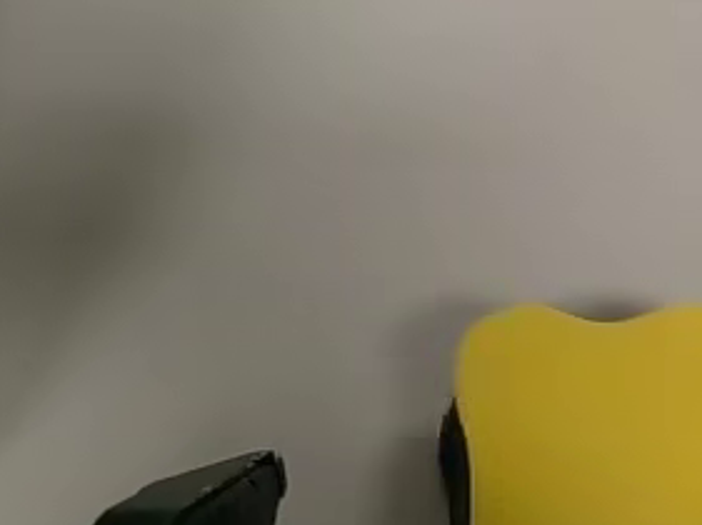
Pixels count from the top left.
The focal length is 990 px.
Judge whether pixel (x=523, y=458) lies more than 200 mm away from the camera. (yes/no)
no
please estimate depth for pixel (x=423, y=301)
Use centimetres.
13 cm, roughly.
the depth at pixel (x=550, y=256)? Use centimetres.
That's 13 cm.
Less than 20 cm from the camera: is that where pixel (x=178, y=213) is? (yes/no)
yes
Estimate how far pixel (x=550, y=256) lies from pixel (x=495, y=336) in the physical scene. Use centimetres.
Somewhere around 2 cm.
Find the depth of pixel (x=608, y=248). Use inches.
It's about 5 in away.
